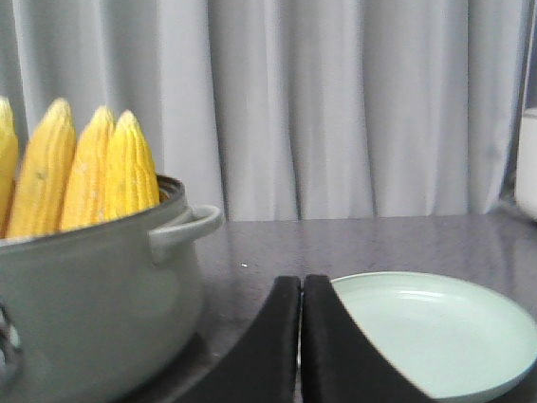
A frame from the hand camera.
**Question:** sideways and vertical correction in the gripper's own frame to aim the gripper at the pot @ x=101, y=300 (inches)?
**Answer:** Left 5 inches and down 4 inches

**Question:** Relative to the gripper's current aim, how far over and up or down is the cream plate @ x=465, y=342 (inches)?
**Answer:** Right 5 inches and down 7 inches

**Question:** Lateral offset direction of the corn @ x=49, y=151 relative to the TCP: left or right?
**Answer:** Left

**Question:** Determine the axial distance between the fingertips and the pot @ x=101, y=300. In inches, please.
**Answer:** 6 inches

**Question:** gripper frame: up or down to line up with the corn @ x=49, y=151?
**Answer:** Down

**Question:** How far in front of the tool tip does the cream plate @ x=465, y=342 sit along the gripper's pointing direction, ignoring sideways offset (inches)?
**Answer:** 8 inches

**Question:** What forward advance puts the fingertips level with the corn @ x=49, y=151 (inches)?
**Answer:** 13 inches

